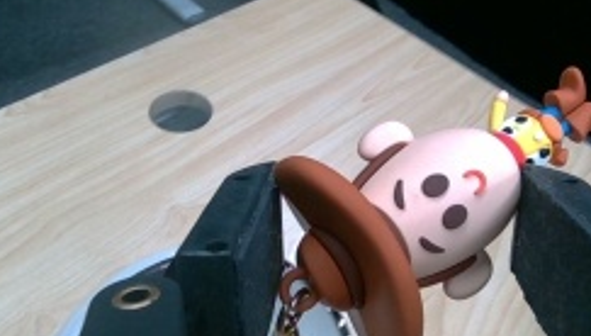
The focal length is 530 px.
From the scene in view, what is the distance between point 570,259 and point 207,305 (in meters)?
0.057

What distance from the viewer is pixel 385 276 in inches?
3.49

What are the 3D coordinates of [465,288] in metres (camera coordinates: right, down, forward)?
(0.037, 0.026, 0.111)

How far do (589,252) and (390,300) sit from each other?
0.109 feet

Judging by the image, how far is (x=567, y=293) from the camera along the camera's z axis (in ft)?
0.265

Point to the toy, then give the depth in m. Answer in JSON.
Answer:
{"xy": [434, 208], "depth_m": 0.096}

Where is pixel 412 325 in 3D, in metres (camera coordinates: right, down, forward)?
(0.020, 0.027, 0.090)

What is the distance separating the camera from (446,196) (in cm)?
9.7

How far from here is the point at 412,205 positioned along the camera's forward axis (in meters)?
0.097

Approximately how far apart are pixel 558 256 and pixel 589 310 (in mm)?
12

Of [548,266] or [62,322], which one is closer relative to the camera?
[548,266]

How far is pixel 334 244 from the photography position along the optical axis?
0.096 meters

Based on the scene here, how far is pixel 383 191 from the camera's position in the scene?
0.338ft

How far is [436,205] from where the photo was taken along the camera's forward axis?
0.096 metres

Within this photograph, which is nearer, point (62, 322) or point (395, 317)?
point (395, 317)

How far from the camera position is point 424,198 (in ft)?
0.320
